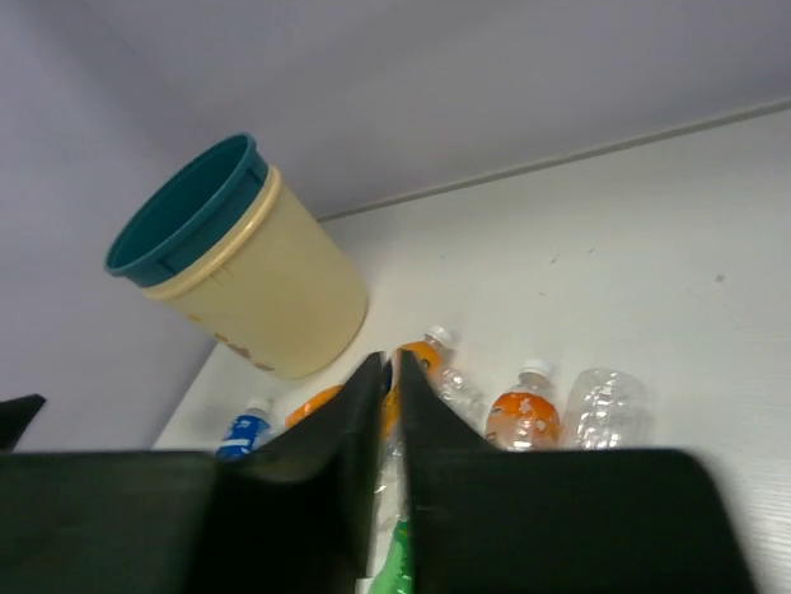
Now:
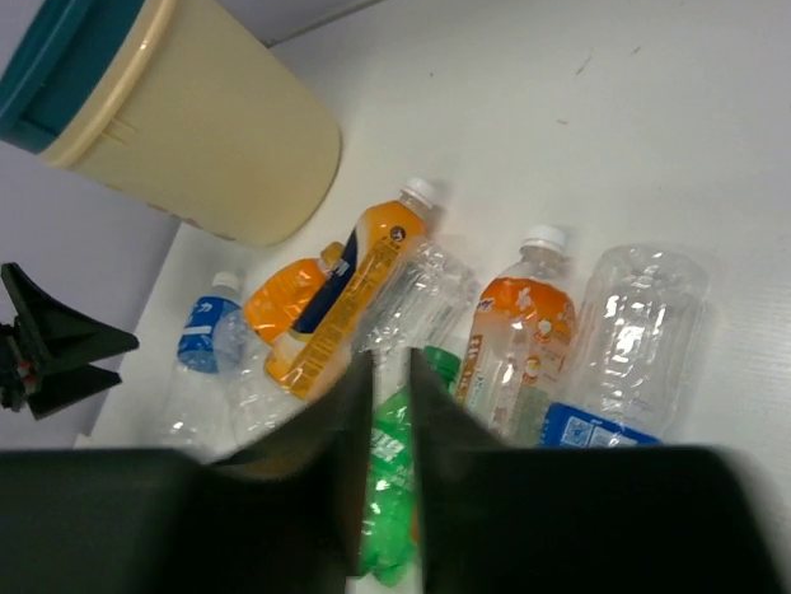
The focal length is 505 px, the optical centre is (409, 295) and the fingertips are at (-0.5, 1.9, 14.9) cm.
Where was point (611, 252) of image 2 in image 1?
[582, 374]
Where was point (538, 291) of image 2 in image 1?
[535, 401]
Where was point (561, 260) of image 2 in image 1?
[548, 386]
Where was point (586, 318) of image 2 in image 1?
[569, 419]
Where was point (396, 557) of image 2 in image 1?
out of view
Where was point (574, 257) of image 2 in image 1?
[556, 385]
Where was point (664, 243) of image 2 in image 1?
[617, 369]
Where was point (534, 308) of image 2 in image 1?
[533, 412]
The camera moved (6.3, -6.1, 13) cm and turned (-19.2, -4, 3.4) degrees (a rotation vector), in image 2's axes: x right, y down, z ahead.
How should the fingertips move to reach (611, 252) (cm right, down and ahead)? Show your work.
Same point in image 1: (582, 374)
Lens distortion: small
With the camera's turn undone = (582, 374) rotated by (19.2, 4, -3.4) degrees = (624, 191)
Parallax in y = 191 - 252 = -61 px
Pixels from centre = 191 - 295 = -104 px
Depth = (focal length * move down - pixels from centre * move ahead) / parallax = (505 * (-6.1) - (-104) * 13) / (-61) = (-3080.5 - (-1352)) / (-61) = -1728.5 / (-61) = 28.3 cm
Right of the camera = (x - centre x) * depth / focal length = (611 - 409) * 28.3 / 505 = 11.3 cm
Down from the camera = (y - centre y) * depth / focal length = (252 - 295) * 28.3 / 505 = -2.4 cm
Offset = (right, down, depth) - fingertips = (11.3, -2.4, 28.3) - (-0.5, 1.9, 14.9) = (11.8, -4.3, 13.4) cm
Would closing now pinch that exact spot? no
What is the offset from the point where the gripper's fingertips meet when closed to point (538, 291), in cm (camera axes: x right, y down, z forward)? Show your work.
Same point in image 1: (535, 401)
Lens distortion: small
With the camera's turn undone = (535, 401) rotated by (19.2, 4, -3.4) degrees = (573, 222)
Parallax in y = 222 - 291 = -69 px
Pixels from centre = 222 - 295 = -73 px
Depth = (focal length * move down - pixels from centre * move ahead) / parallax = (505 * (-6.1) - (-73) * 13) / (-69) = (-3080.5 - (-949)) / (-69) = -2131.5 / (-69) = 30.9 cm
Right of the camera = (x - centre x) * depth / focal length = (538 - 409) * 30.9 / 505 = 7.9 cm
Down from the camera = (y - centre y) * depth / focal length = (291 - 295) * 30.9 / 505 = -0.2 cm
Offset = (right, down, depth) - fingertips = (7.9, -0.2, 30.9) - (-0.5, 1.9, 14.9) = (8.4, -2.1, 16.0) cm
Would closing now pinch that exact spot? no
